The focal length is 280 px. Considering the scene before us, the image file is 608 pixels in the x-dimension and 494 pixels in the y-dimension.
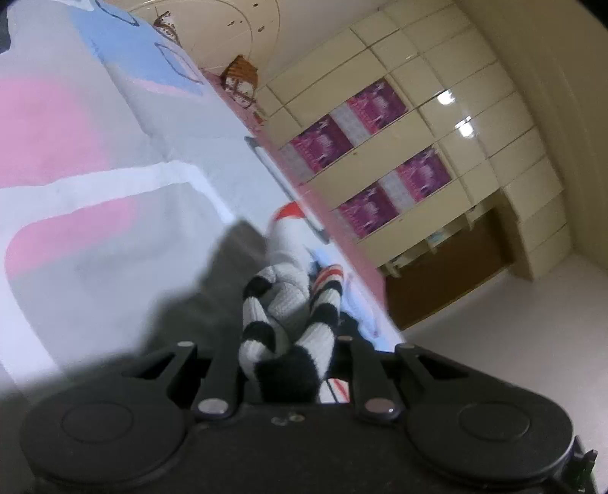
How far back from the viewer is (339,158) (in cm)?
243.3

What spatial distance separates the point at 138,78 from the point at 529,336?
329.1 cm

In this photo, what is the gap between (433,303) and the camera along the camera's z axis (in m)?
3.344

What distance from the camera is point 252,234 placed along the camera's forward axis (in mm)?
279

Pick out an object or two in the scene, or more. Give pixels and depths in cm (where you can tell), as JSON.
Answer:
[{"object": "cover", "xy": [114, 152], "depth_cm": 16.1}, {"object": "sweater", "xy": [277, 323]}]

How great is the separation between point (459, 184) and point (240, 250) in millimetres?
2715

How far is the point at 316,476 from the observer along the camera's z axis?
0.040m

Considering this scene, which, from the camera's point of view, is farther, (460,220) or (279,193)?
(460,220)

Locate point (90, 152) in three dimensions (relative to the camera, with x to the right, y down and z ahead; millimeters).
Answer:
(-136, -69, 139)

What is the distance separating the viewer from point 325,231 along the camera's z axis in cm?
54.8

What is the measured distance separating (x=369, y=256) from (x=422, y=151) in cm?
114.8

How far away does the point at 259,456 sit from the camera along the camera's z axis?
0.045 metres

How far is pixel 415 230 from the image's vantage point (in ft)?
8.466

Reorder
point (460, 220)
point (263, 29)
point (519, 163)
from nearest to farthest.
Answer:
point (263, 29), point (519, 163), point (460, 220)

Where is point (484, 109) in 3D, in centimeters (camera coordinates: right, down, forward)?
(178.6, -142.1, 198.3)

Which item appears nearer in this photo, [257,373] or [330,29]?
[257,373]

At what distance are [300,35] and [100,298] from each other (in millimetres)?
2349

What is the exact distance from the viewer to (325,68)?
2.119 m
